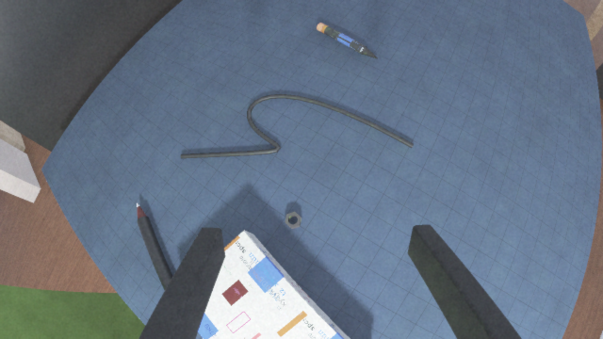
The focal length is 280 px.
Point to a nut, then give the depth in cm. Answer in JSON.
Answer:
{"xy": [290, 216], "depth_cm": 23.8}

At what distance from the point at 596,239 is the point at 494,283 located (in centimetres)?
164.3

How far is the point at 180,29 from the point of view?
1.198 ft

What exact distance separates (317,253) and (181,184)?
0.155 metres

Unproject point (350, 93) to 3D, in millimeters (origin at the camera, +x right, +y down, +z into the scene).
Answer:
(52, -80, 283)

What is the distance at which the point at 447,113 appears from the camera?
26.3 cm

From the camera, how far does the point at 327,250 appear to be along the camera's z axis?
0.229 metres

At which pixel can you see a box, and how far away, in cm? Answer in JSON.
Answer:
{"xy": [261, 299], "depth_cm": 19.2}

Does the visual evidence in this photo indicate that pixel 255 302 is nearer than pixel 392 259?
Yes

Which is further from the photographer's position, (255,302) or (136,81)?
(136,81)

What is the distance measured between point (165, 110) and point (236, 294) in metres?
0.233

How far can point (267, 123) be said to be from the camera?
11.05 inches

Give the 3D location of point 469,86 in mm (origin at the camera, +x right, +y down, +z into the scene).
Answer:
(197, -97, 272)

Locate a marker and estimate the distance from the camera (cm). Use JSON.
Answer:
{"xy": [154, 248], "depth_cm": 23.3}

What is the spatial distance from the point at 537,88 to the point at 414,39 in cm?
18.5

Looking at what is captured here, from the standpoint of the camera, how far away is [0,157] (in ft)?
3.634

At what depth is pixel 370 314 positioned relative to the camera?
20.5 cm

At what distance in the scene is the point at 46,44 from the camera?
1.064 feet

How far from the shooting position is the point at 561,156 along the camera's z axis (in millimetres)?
227

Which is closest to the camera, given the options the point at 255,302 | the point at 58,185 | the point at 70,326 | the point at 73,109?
the point at 255,302
